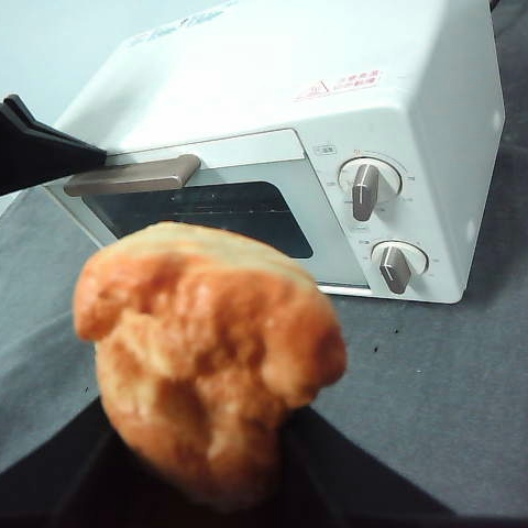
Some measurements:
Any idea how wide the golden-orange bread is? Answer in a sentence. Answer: The breadth of the golden-orange bread is about 4.2 centimetres.
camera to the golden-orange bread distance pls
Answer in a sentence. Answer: Relative to the camera, the golden-orange bread sits at a depth of 8.0 centimetres.
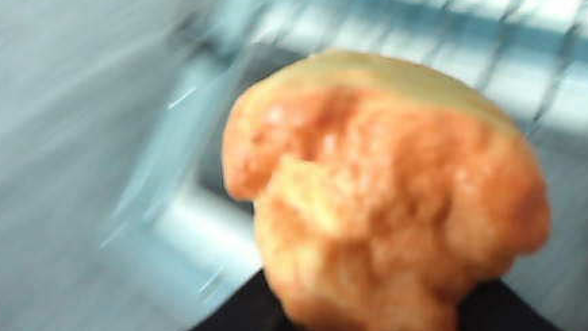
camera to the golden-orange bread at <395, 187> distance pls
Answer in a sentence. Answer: Relative to the camera, the golden-orange bread at <395, 187> sits at a depth of 8.2 centimetres.
